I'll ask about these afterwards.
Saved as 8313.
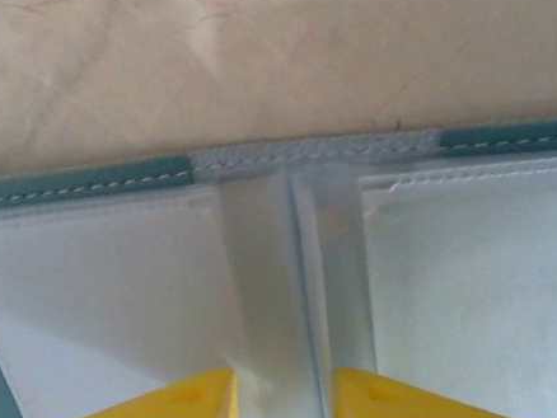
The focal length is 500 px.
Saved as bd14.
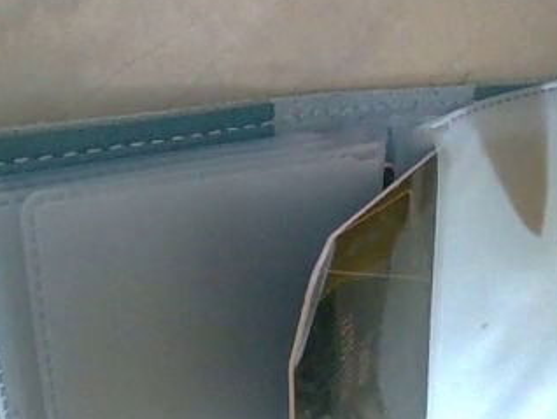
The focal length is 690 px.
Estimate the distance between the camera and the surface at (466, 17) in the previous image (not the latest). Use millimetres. 75
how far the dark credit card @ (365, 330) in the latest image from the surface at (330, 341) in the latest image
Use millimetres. 9
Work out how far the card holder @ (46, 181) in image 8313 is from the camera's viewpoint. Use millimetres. 97
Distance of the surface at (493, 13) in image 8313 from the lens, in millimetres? 74
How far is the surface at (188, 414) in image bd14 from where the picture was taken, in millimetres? 122
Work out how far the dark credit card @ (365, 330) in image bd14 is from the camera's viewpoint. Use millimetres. 122
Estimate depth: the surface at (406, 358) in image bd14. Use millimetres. 134
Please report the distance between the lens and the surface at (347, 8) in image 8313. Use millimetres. 78
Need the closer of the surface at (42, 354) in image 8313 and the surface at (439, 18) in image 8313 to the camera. surface at (439, 18) in image 8313
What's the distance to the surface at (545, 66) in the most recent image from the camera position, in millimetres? 133
